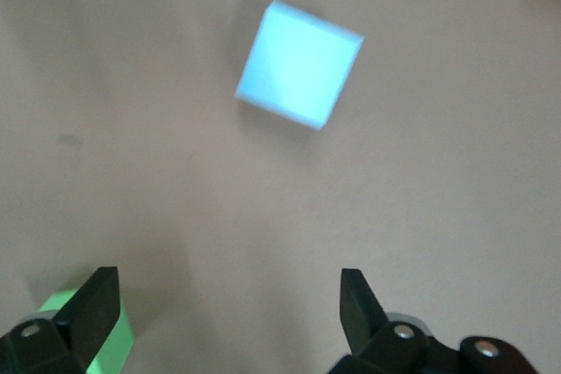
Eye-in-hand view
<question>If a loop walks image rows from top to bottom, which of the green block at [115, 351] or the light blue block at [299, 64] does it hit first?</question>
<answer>the light blue block</answer>
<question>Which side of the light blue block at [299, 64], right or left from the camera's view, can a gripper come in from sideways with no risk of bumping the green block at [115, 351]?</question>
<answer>right</answer>
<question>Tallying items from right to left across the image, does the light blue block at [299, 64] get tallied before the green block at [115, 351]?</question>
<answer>yes</answer>
